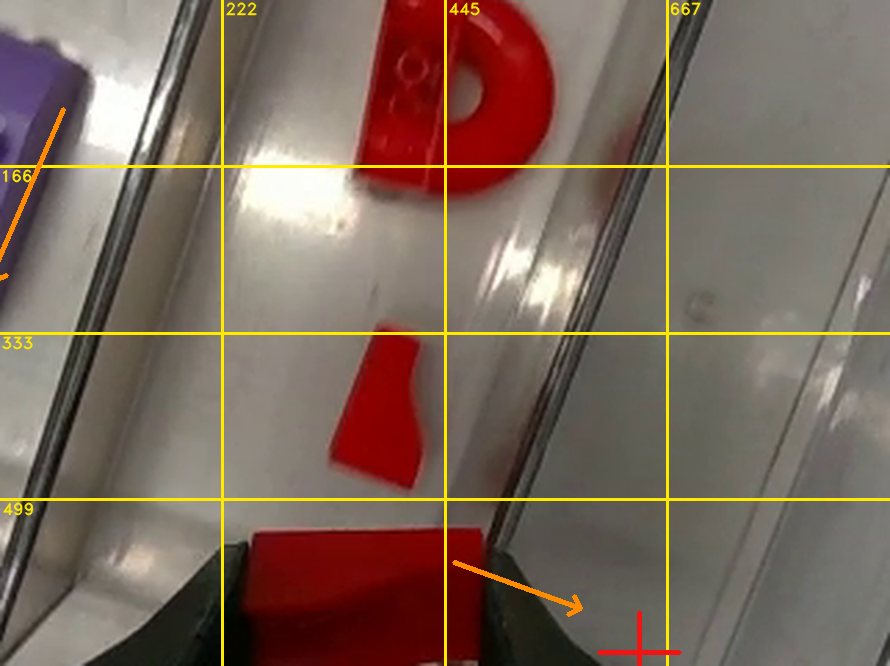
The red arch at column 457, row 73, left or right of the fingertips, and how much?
Right by 1.4 cm
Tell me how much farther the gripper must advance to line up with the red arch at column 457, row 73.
12.6 cm
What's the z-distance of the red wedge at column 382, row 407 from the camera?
22.9 cm
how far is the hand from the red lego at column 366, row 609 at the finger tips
1.2 cm
